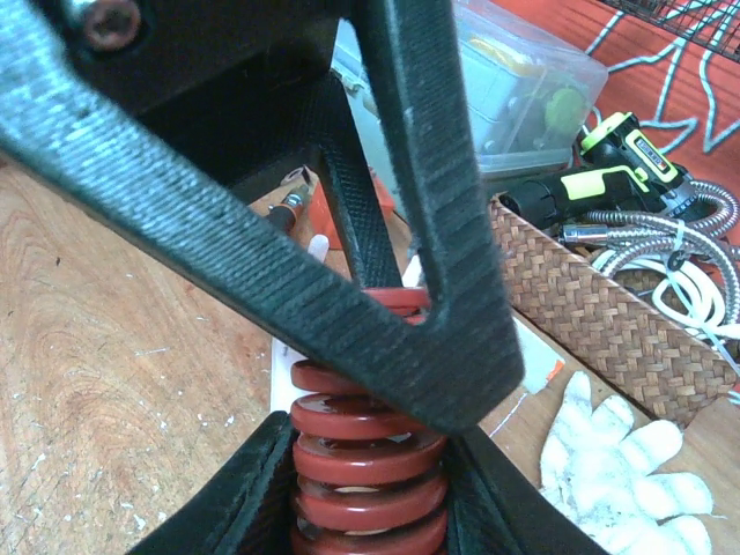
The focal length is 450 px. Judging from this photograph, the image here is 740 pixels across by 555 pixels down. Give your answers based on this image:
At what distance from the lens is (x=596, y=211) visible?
0.465 m

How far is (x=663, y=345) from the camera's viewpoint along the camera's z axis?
37.6 cm

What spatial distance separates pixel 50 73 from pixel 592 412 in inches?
17.30

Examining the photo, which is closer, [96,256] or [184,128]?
[184,128]

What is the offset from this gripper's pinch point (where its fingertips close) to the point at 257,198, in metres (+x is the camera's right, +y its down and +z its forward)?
(-0.027, -0.052, 0.014)

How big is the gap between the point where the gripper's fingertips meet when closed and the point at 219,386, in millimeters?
224

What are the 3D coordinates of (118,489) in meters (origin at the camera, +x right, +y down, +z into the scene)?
(-0.129, 0.111, 0.231)

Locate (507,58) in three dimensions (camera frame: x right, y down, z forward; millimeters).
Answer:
(124, -191, 393)

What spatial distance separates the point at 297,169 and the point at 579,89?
457 millimetres

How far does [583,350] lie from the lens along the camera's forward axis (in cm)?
42.2

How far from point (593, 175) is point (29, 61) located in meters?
0.497

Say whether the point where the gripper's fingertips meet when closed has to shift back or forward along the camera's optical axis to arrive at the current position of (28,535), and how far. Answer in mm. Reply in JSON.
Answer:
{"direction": "forward", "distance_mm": 110}

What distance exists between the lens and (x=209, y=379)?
0.966 ft

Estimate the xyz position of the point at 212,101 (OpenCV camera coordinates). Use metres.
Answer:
(-0.036, -0.041, 0.104)

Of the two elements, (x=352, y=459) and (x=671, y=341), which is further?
(x=671, y=341)

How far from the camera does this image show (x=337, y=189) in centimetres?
10.8

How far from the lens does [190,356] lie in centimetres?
30.2

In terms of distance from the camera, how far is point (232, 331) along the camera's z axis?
1.082 ft

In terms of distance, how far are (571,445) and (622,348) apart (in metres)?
0.110

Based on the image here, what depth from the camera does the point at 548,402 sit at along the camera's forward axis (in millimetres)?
383

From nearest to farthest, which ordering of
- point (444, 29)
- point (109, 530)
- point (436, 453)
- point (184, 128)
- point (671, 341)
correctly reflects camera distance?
point (444, 29) < point (436, 453) < point (184, 128) < point (109, 530) < point (671, 341)

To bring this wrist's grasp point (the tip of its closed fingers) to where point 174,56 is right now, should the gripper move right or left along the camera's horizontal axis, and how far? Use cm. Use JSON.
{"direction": "left", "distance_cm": 2.3}

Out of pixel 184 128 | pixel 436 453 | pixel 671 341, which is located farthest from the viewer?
pixel 671 341

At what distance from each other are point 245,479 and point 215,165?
0.069 m

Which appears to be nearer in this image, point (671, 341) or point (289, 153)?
point (289, 153)

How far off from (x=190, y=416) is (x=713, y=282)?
470mm

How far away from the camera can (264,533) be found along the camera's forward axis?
0.226 feet
